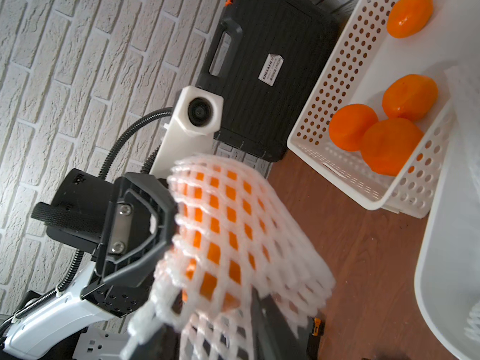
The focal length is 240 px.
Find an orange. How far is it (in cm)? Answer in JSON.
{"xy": [413, 8], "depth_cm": 35.7}
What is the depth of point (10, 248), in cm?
62.0
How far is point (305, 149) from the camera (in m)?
0.479
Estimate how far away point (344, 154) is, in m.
0.438
